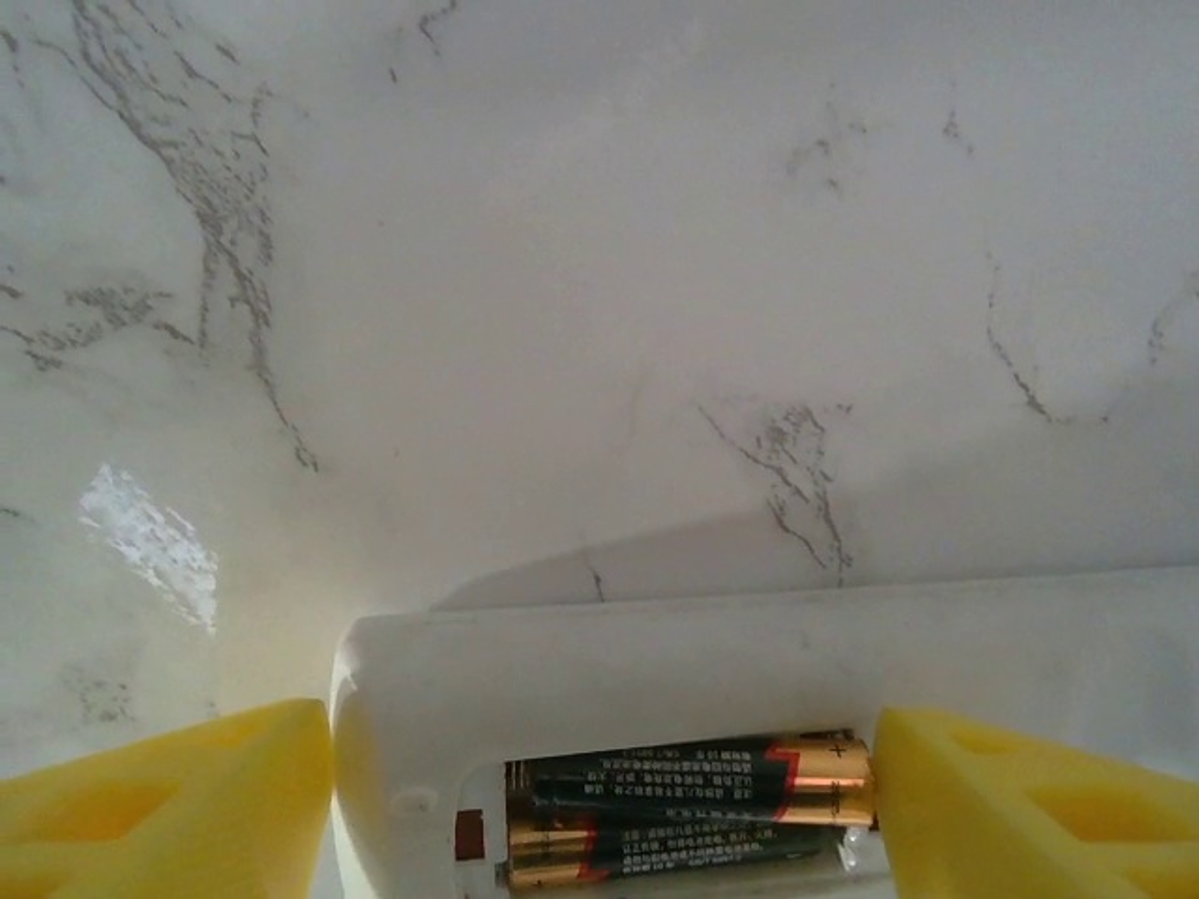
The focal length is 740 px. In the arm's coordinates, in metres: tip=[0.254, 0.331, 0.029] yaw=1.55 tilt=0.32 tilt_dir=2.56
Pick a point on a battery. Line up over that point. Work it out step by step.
Battery: at (564, 851)
Where the gripper would land: (603, 740)
Error right in the image ≈ -0.006 m
Error up in the image ≈ -0.013 m
Image right, in the arm's axes = (cos(yaw), sin(yaw)) = (cos(1.55), sin(1.55)) = (0.021, 1.000)
Image up, in the arm's axes = (-sin(yaw), cos(yaw)) = (-1.000, 0.021)
Move = error right × image right + error up × image up = -0.006 × (0.021, 1.000) + (-0.013) × (-1.000, 0.021) = (0.013, -0.006) m
Goal = tip + move = (0.254, 0.331) + (0.013, -0.006) = (0.267, 0.325) m
Distance to move = √(0.013² + (-0.006)²) = 0.014 m
Already lined up (within 0.02 m)? 0.014 < 0.02, so yes
